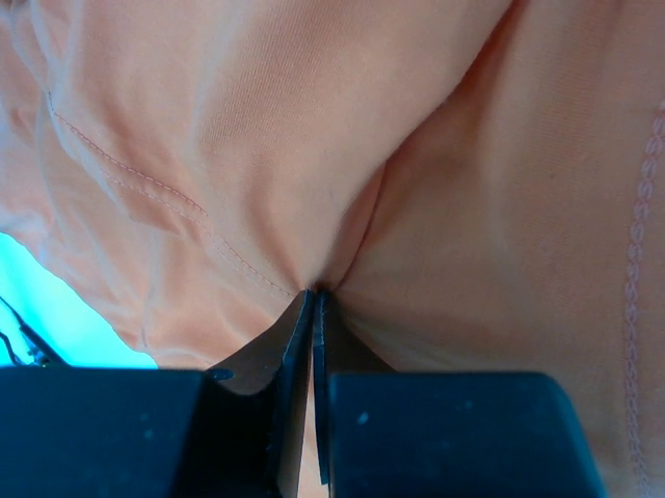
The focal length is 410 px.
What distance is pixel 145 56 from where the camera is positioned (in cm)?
13.3

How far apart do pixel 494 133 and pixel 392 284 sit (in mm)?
51

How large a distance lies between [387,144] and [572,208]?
43 millimetres

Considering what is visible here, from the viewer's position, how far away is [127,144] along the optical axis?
15.9 centimetres

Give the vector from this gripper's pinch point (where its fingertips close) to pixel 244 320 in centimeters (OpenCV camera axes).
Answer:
(-3.2, 1.2, 3.0)

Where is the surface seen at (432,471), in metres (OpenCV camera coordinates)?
(0.007, 0.015, 0.028)

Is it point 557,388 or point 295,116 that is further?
point 295,116

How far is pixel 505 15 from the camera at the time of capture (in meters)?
0.077

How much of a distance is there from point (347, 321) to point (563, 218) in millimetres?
58

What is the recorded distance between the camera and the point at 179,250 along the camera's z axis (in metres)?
0.189

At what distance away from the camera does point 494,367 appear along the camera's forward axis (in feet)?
0.368

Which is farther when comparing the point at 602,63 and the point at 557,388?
the point at 602,63

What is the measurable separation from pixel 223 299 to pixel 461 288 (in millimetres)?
111

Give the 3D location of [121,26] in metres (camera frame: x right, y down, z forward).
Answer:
(-0.070, -0.076, 0.133)

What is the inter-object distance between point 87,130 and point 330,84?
11.5 centimetres

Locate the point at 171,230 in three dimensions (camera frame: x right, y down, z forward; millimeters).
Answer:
(-72, -11, 181)

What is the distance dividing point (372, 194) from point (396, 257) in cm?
2.0

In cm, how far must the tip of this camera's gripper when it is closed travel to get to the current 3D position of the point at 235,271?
3.9

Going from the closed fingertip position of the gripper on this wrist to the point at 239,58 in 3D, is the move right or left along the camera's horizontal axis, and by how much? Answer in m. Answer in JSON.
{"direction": "left", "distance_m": 0.018}

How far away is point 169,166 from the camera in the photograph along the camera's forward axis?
157mm

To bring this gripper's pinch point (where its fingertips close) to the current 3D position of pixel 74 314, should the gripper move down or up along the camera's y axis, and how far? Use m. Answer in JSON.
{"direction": "down", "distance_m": 0.039}

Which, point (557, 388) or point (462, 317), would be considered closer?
point (557, 388)

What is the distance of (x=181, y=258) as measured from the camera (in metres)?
0.191

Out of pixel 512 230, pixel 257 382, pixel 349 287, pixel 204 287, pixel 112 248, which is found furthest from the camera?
pixel 112 248

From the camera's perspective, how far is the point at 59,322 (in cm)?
42.4

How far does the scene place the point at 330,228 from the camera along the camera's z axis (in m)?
0.118

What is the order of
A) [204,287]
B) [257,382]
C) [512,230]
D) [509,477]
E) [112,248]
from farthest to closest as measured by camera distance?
[112,248] → [204,287] → [512,230] → [257,382] → [509,477]
